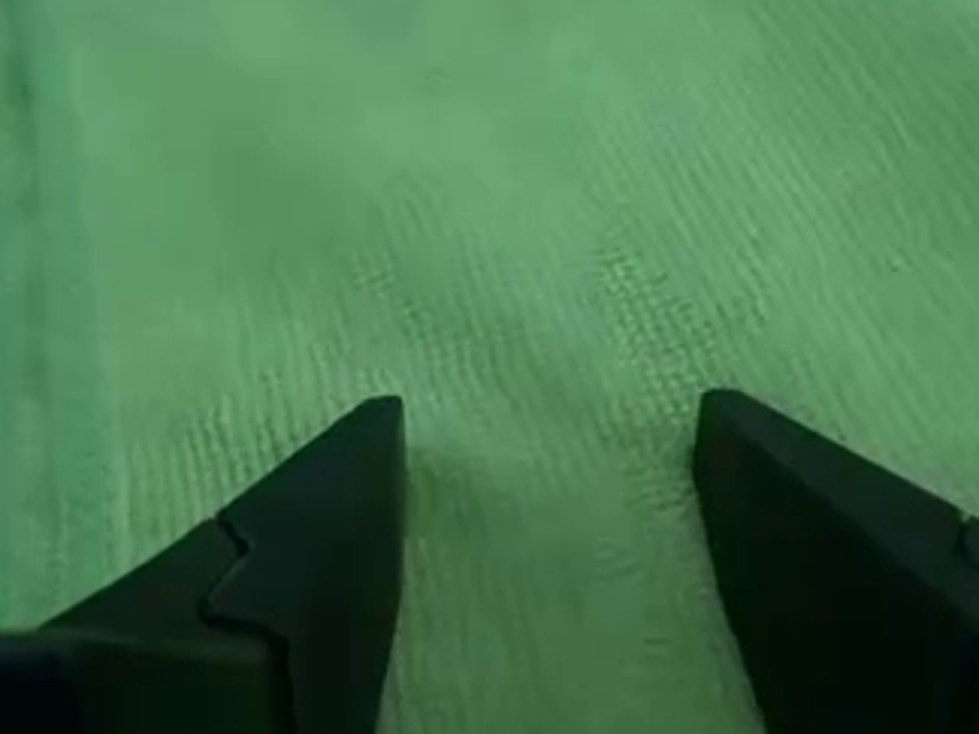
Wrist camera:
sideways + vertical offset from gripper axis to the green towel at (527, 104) 0.0 cm to the left, 2.8 cm up
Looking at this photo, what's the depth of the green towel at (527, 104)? around 14.0 cm
